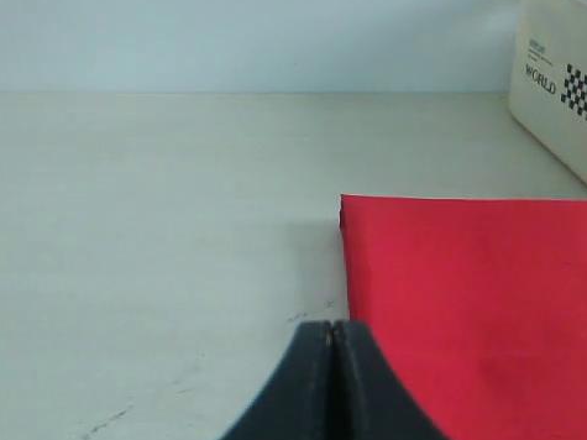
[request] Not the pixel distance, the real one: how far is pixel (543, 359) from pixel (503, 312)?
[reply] 3.8 cm
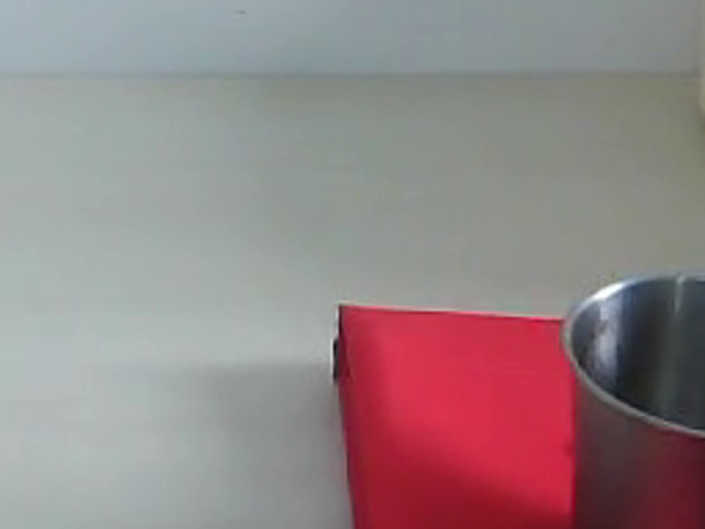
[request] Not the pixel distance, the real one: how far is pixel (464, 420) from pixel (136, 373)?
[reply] 11.4 cm
